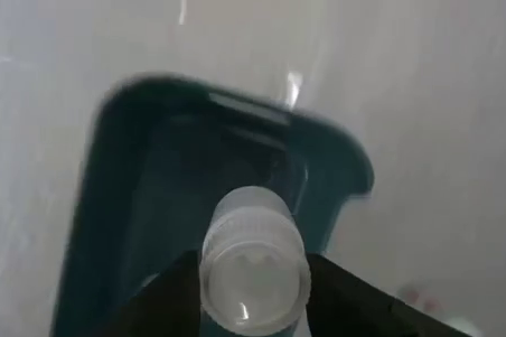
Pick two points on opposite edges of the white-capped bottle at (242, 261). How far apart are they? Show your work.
Physical size ≈ 2.9 cm
Edges: (200, 261), (307, 261)
Size in pixels = 307 - 200 = 107 px
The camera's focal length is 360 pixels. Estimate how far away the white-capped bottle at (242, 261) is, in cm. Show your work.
Depth = focal length × physical size / size in pixels = 360 × 2.9 / 107 = 9.8 cm
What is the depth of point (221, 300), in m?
0.102
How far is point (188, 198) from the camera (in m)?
0.270
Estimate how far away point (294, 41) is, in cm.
24.4
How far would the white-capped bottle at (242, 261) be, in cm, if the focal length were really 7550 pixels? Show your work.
Depth = focal length × physical size / size in pixels = 7550 × 2.9 / 107 = 204.6 cm
